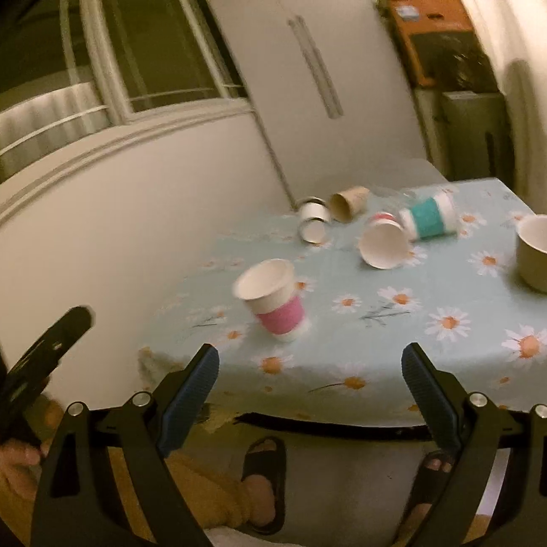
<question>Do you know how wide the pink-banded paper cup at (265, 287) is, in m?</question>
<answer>0.061</answer>
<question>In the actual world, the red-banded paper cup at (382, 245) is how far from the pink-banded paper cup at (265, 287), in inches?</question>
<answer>7.1</answer>
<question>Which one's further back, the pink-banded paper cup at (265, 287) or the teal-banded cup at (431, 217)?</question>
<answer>teal-banded cup</answer>
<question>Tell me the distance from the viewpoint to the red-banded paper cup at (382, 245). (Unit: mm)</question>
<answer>365</answer>
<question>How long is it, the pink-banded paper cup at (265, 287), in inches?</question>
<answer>4.1</answer>
